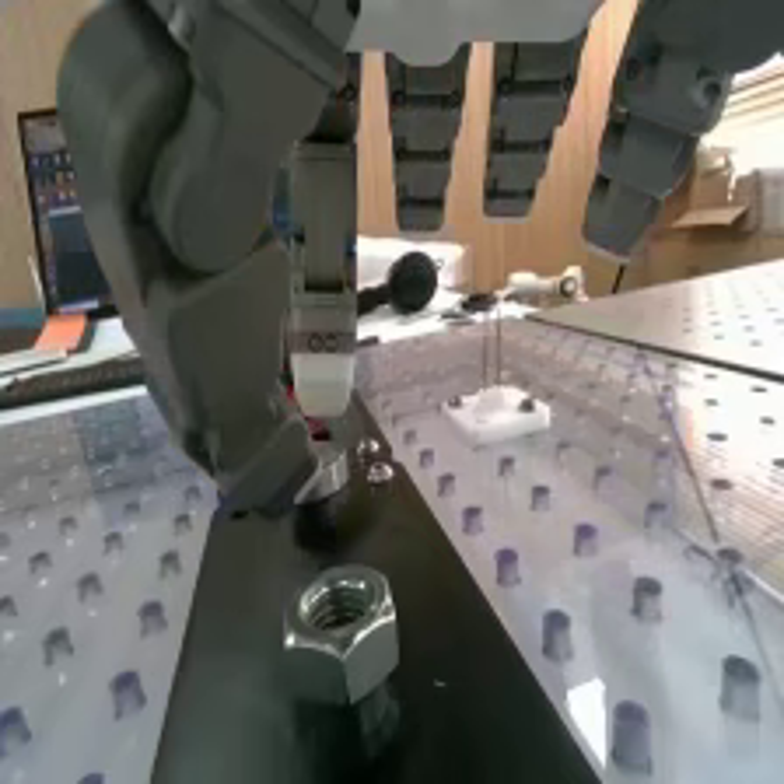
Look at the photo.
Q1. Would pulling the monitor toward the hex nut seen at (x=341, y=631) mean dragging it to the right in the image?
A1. Yes.

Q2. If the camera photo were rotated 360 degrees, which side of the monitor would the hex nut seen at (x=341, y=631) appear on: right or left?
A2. Right.

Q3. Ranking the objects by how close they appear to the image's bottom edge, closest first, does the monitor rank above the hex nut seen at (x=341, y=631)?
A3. No.

